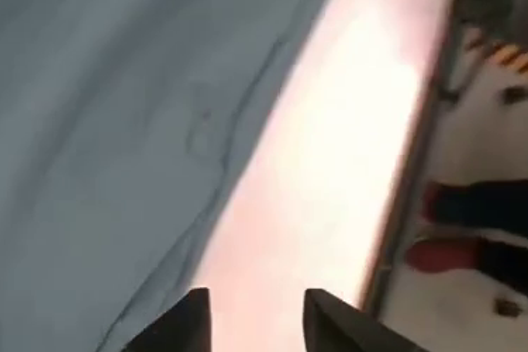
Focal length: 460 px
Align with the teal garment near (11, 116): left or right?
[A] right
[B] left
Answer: B
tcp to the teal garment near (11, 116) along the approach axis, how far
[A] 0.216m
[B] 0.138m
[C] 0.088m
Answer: B
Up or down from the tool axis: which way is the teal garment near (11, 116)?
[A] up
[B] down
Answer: A
